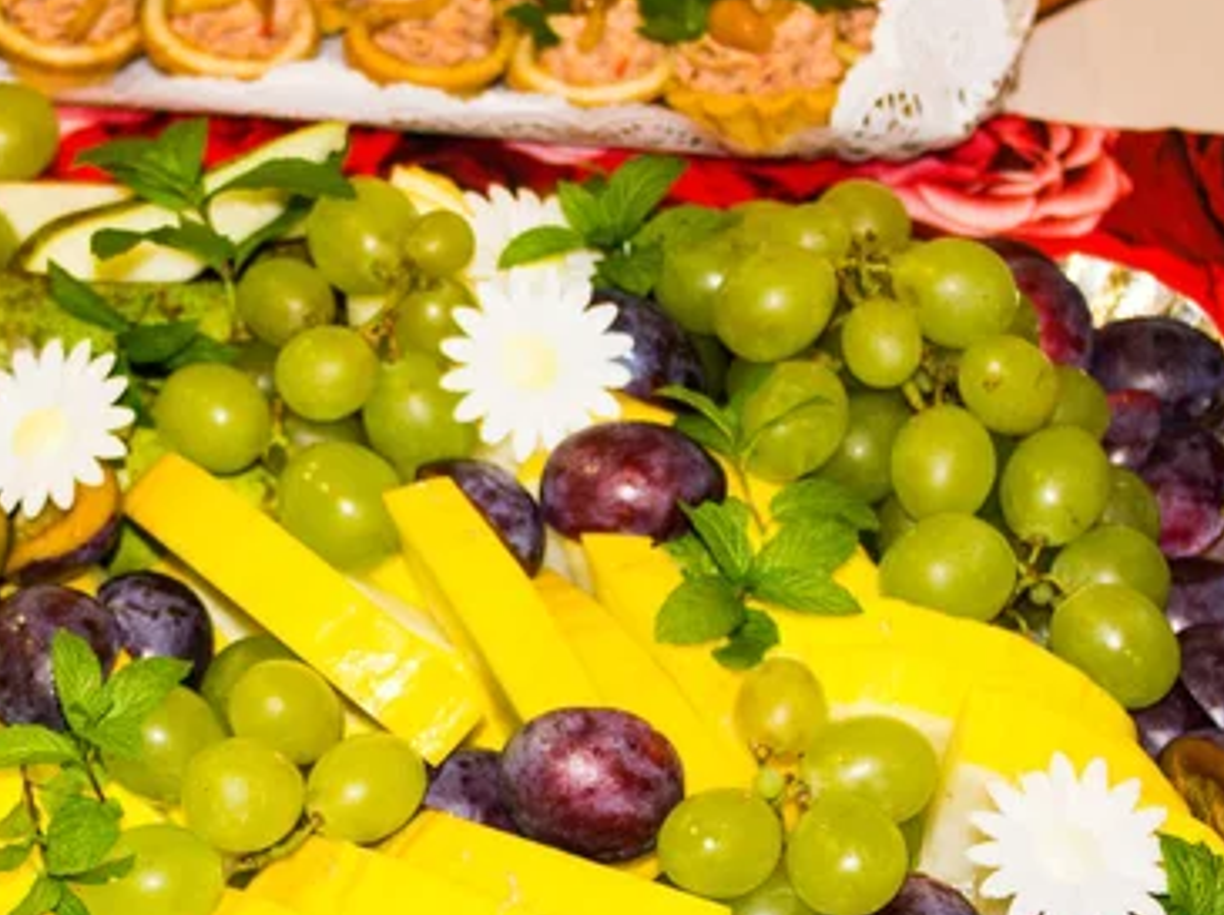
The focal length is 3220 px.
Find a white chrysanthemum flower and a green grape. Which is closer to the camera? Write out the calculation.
White chrysanthemum flower: at (534, 360), depth ≈ 69.7 cm
Green grape: at (155, 889), depth ≈ 60.4 cm
Compare the depths: 60.4 < 69.7
Answer: green grape
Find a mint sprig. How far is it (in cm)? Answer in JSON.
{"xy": [68, 779], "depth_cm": 61.6}
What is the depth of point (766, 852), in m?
0.62
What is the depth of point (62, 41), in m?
0.87
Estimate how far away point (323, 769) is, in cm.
63.0
